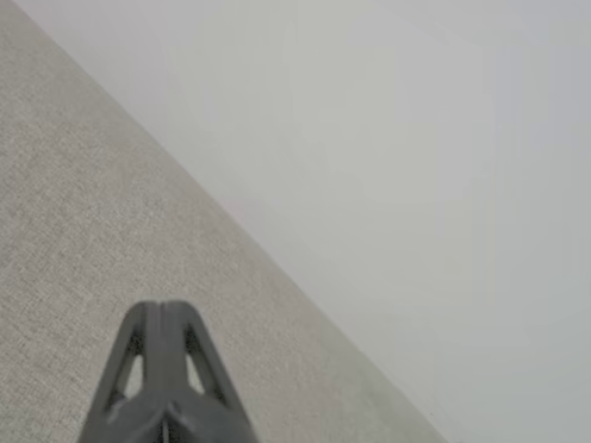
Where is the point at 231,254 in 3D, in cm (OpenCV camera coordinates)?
(-4.4, 2.2, 40.5)

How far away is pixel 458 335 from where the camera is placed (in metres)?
0.81

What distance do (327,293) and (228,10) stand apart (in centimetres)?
36.1

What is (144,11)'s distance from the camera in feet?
1.91

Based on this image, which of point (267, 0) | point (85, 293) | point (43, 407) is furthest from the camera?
point (267, 0)

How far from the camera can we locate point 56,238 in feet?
0.87

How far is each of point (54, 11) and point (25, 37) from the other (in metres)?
0.21

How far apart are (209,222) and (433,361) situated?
1.687ft

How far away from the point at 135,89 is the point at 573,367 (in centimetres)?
66.1

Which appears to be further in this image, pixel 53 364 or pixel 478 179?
pixel 478 179

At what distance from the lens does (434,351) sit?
2.688 ft

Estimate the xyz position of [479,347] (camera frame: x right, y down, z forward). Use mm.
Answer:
(231, 162, 820)

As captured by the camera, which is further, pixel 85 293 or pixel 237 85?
pixel 237 85

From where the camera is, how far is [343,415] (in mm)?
380

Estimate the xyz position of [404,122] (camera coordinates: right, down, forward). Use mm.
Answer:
(110, -105, 653)

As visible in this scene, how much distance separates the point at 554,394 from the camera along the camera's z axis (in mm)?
865

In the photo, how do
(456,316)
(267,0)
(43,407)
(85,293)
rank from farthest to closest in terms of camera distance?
(456,316)
(267,0)
(85,293)
(43,407)

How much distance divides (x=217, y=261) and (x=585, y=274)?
0.54 metres

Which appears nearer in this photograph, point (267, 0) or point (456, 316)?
point (267, 0)

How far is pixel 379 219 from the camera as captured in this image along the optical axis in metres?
0.72

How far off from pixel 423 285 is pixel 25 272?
1.953ft

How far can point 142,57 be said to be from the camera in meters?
0.60

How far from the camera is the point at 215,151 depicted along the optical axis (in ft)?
2.16
